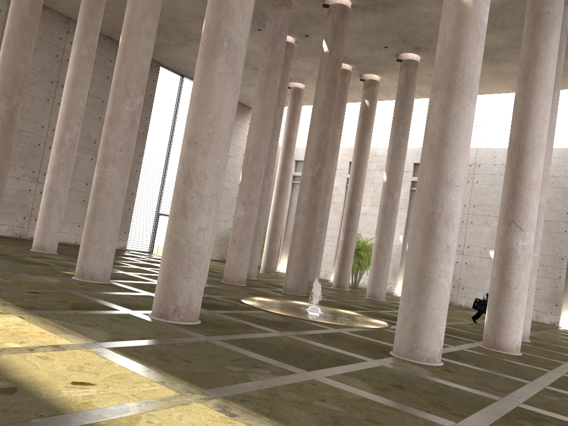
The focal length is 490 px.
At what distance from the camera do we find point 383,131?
2895 cm

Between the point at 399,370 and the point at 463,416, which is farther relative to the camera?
the point at 399,370

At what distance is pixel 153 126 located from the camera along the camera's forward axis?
27607 mm

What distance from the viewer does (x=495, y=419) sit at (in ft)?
17.8

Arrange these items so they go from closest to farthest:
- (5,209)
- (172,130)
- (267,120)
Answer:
(267,120), (5,209), (172,130)

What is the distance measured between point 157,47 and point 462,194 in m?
20.8

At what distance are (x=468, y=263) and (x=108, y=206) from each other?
1916 cm

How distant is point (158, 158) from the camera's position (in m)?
28.1

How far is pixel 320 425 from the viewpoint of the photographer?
169 inches

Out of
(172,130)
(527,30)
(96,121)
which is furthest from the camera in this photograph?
(172,130)

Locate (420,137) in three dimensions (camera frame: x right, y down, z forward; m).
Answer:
(7.63, -4.20, 27.46)

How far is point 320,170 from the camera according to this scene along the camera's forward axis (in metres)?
17.0

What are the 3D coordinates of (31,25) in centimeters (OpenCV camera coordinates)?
(-730, -542, 1424)

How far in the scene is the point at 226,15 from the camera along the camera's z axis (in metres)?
8.33

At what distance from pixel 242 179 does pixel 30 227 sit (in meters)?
11.6

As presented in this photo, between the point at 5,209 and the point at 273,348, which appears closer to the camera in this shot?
the point at 273,348

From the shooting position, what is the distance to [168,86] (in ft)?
91.5

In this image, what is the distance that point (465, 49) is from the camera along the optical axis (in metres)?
8.35

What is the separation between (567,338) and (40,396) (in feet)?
59.0

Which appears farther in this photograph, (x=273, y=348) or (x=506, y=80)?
(x=506, y=80)

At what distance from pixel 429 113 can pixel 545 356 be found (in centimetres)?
665

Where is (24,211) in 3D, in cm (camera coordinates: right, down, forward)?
(-1169, -9, 2217)

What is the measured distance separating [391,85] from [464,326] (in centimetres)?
1395
